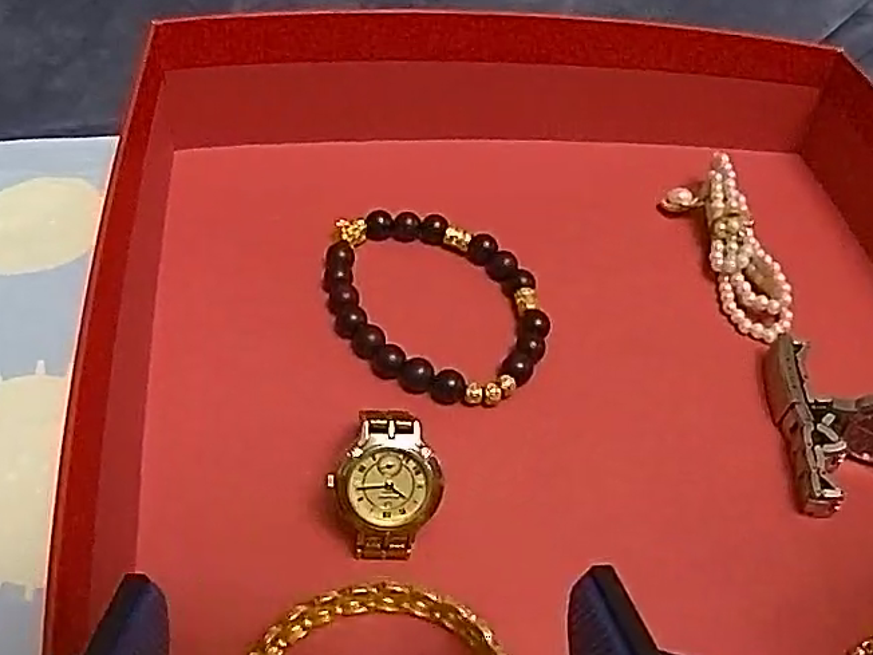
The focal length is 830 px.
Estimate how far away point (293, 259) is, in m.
0.233
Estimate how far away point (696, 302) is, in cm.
23.1
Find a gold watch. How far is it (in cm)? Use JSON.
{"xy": [384, 485], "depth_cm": 16.9}
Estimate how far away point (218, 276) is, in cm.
22.8
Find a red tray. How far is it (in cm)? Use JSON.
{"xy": [214, 394], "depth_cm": 20.3}
